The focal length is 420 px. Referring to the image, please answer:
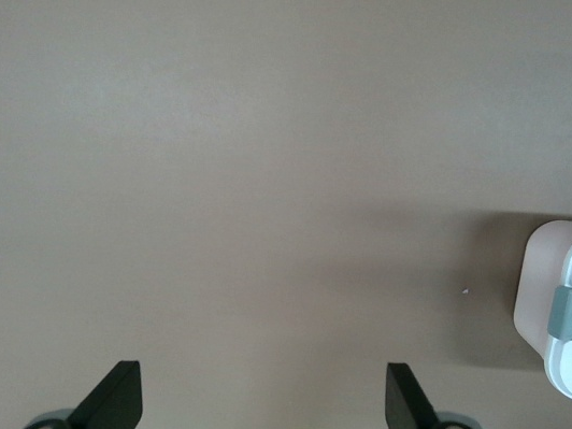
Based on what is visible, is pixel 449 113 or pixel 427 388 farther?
pixel 427 388

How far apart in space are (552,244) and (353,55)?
1.220 feet

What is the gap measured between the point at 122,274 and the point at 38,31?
36.7 cm

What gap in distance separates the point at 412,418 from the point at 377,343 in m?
0.577

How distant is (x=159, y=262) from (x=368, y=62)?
0.428 meters

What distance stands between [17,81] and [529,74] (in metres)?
0.735

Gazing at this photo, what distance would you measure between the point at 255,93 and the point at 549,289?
18.72 inches

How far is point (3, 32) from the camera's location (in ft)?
1.946

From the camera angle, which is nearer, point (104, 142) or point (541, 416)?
point (104, 142)

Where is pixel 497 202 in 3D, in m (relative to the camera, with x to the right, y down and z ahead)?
(0.319, -0.018, 0.625)

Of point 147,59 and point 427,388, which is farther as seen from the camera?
point 427,388

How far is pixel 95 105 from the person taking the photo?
1.992 ft

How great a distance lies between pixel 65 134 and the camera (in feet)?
2.013

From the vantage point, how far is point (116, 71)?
60.0 centimetres

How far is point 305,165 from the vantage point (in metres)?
0.618

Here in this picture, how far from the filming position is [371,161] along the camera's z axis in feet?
2.024

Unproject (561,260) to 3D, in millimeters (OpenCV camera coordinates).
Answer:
(340, 57, 504)

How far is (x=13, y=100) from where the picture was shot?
0.607m

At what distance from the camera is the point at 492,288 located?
64.5 centimetres

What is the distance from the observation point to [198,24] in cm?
59.0

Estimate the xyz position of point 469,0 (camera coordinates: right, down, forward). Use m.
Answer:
(0.255, -0.298, 0.583)
